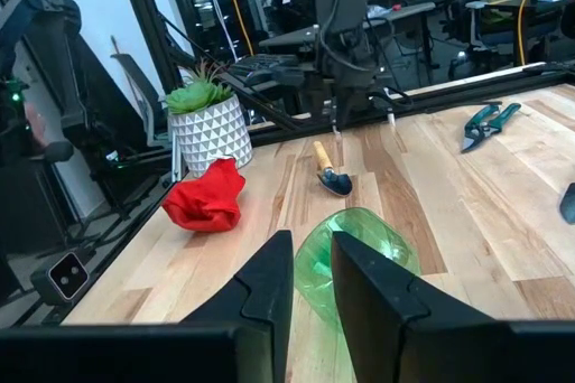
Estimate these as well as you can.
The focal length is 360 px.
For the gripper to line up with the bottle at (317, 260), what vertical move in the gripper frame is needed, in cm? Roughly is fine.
down 9 cm
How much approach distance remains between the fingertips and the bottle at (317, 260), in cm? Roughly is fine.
about 14 cm
